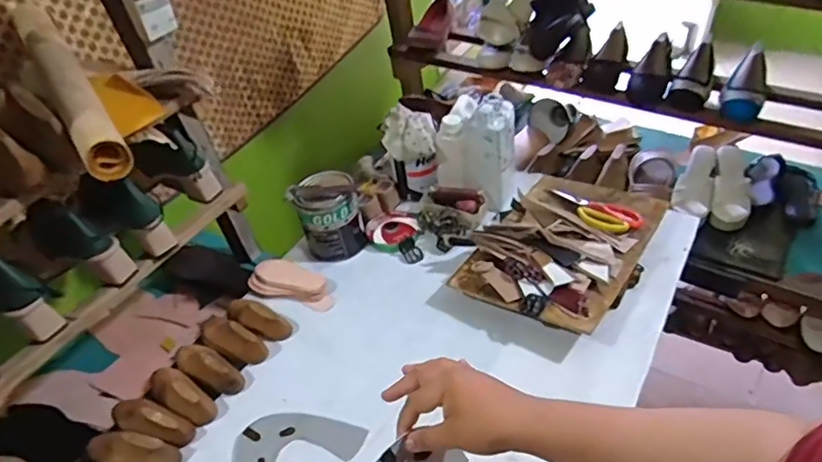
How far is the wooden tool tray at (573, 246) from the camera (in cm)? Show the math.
Endpoints: (476, 229), (622, 297)
True size ≈ 28.2 cm
Size in pixels = √((622 − 476)² + (297 − 229)²) = 161 px
Focal length ≈ 570 px
Distance = focal length × true size ÷ size in pixels = 570 × 28.2 ÷ 161 = 99.8 cm
